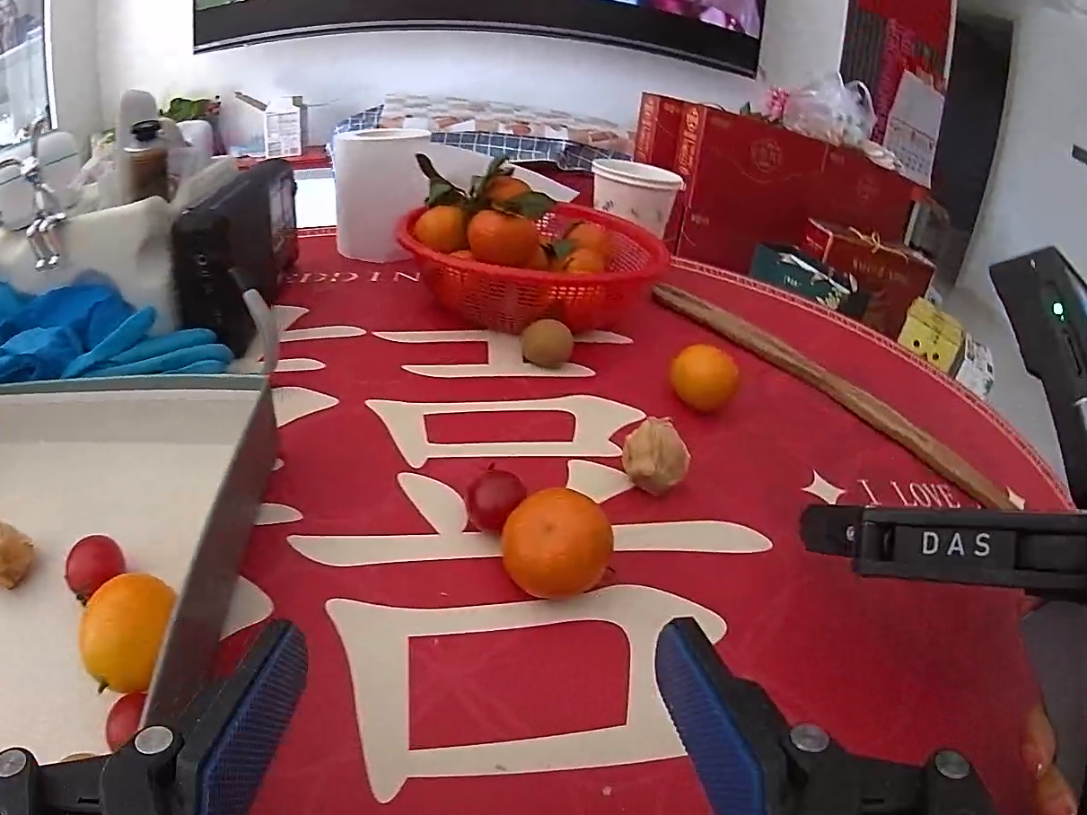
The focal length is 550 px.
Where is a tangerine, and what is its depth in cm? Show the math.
Location: (556, 540)
Edges: (501, 543), (613, 543)
Size in the image = 613 − 501 = 112 px
Physical size ≈ 3.5 cm
Depth = focal length × physical size / size in the image = 550 × 3.5 / 112 = 17.2 cm
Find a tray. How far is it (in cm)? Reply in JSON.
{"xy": [162, 463], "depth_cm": 21.3}
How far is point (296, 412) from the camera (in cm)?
25.1
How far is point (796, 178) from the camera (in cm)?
114.5
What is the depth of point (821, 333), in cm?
37.3
